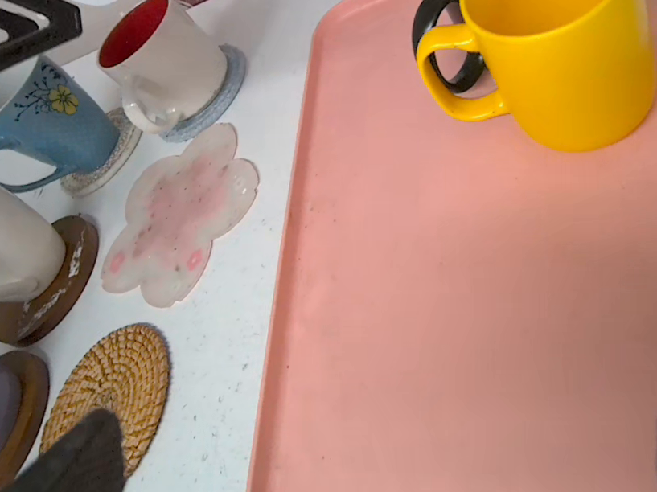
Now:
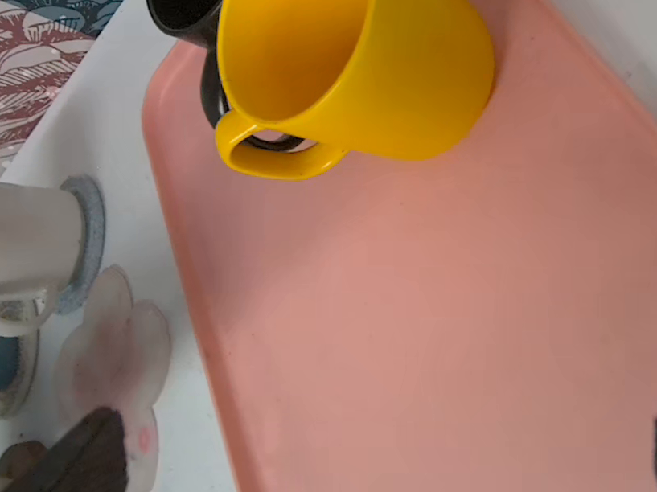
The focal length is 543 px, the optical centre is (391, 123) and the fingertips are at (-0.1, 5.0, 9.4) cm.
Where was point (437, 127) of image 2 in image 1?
[582, 129]
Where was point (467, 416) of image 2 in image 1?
[501, 355]
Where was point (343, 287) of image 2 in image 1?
[436, 217]
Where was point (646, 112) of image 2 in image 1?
out of view
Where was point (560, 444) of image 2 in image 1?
[576, 409]
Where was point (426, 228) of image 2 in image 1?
[531, 203]
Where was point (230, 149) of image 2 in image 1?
[426, 54]
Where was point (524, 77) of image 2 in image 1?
out of view
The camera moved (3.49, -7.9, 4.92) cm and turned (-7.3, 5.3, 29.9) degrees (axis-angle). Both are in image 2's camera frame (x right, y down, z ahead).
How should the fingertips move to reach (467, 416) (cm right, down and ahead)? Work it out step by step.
Match in image 1: (501, 355)
Lens distortion: small
Corrected for the turn = (501, 355) rotated by (7.3, -5.3, -29.9) degrees = (526, 209)
Parallax in y = 209 - 416 = -207 px
Pixels from centre = 209 - 123 = 86 px
Depth = (focal length * move down - pixels from centre * move ahead) / parallax = (543 * (-7.9) - 86 * 4.92) / (-207) = (-4289.7 - 423.12) / (-207) = -4712.82 / (-207) = 22.8 cm
Right of the camera ~ 3.2 cm
Down from the camera ~ 11.6 cm
Offset = (right, down, depth) - fingertips = (3.2, 11.6, 22.8) - (-0.1, 5.0, 9.4) = (3.3, 6.6, 13.4) cm
Between the fingers? no
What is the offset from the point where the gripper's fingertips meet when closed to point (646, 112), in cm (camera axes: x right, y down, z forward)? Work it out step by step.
Match in image 1: out of view, so can't triangulate
Depth by eye ~ 19.9 cm
Right of the camera = (x - centre x) * depth / focal length = (646 - 391) * 19.9 / 543 = 9.3 cm
Down from the camera = (y - centre y) * depth / focal length = (112 - 123) * 19.9 / 543 = -0.4 cm
Offset = (right, down, depth) - fingertips = (9.3, -0.4, 19.9) - (-0.1, 5.0, 9.4) = (9.4, -5.4, 10.5) cm
Between the fingers? no
